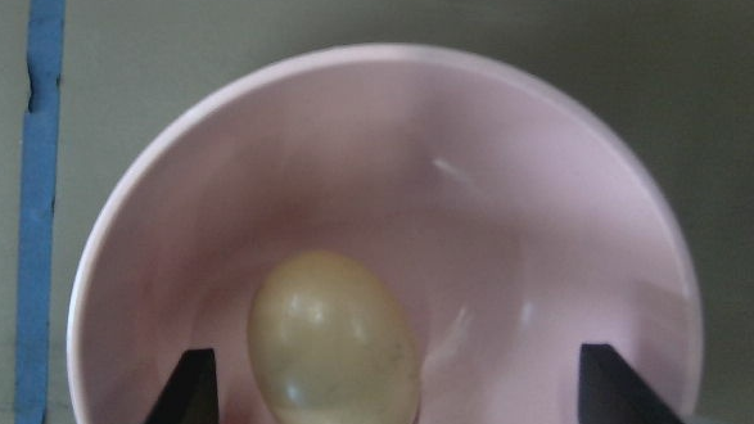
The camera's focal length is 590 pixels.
Should the gripper move to the right or to the left in order to line up with the egg at pixel <333, 351>? Format: JSON
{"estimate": "left"}

Picture the camera frozen in place: which way must the pink bowl at pixel <524, 238> move to reach the horizontal centre of the image? Format: JSON
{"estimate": "left"}

Picture-wise, is the egg at pixel <333, 351> up or down from the pink bowl at pixel <524, 238>? Format: JSON
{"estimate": "down"}

